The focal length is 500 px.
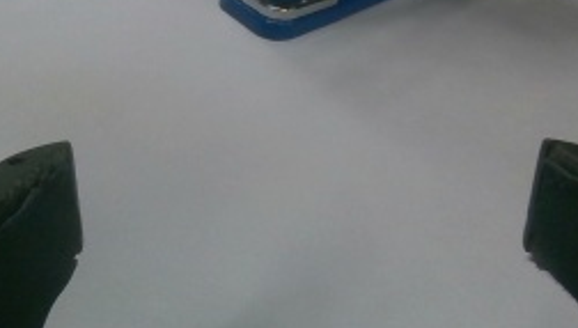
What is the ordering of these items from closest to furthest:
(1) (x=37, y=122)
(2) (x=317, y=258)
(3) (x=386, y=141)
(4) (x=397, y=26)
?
(2) (x=317, y=258)
(1) (x=37, y=122)
(3) (x=386, y=141)
(4) (x=397, y=26)

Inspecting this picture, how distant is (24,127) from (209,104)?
7.9cm

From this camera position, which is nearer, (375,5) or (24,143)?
(24,143)

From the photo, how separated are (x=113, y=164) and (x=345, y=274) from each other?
3.81 inches

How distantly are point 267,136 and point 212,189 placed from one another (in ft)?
0.127

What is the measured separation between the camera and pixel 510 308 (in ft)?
0.570

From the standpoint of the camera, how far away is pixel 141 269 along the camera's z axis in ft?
0.531

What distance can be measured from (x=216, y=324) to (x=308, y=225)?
5.0 centimetres

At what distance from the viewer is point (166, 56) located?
24.5cm

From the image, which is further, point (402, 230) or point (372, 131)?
point (372, 131)

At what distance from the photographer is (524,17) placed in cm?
32.7

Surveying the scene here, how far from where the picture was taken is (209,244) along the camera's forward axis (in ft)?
0.567

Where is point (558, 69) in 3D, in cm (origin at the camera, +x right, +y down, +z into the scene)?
(15.0, -5.3, 28.7)

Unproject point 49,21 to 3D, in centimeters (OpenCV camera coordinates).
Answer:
(-12.8, -7.6, 25.2)

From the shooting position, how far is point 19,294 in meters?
0.074

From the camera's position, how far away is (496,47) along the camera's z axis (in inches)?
11.62

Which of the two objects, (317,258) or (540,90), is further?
(540,90)

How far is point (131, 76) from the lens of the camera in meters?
0.230

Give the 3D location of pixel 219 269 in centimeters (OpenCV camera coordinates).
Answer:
(-2.4, 3.5, 16.6)

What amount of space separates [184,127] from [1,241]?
0.476 feet

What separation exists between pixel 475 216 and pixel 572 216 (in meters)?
0.125

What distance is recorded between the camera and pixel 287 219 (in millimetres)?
185

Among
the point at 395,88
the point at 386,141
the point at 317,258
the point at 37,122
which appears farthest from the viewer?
the point at 395,88
